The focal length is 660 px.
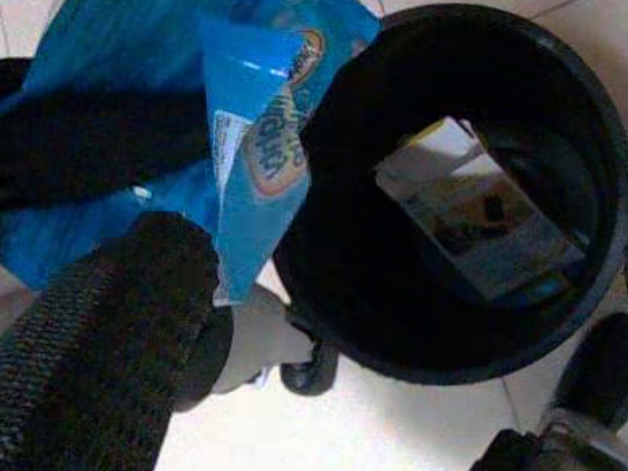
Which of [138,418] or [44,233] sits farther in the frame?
[44,233]

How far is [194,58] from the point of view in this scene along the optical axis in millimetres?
173

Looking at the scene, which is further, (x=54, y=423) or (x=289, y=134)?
(x=289, y=134)

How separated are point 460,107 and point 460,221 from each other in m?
0.108

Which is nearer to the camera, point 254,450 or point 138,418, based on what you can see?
point 138,418

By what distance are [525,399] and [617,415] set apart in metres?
0.090

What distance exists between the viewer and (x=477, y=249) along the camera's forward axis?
0.595m

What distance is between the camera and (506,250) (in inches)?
23.09

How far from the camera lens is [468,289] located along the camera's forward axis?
61.6 centimetres

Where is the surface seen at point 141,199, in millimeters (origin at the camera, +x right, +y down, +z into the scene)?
(-46, -10, 182)

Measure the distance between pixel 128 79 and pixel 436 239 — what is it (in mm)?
461

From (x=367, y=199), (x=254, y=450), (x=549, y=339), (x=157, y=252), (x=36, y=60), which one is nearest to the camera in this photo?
(x=157, y=252)

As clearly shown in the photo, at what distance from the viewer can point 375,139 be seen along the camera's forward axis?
56.7cm

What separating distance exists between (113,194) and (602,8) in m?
0.567

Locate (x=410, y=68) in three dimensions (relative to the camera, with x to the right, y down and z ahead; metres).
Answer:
(0.078, -0.135, 0.515)

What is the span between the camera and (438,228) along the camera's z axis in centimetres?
59.7

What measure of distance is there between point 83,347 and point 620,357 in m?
0.604

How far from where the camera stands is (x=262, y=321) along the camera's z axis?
20.60 inches

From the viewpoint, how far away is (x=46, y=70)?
16.3cm

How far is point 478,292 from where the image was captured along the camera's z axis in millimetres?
615

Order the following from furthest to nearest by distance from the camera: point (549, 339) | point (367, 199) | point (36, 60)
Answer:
point (367, 199)
point (549, 339)
point (36, 60)

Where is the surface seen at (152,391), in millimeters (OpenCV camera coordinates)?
(-19, 18, 81)

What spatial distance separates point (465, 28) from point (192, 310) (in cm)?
40.1
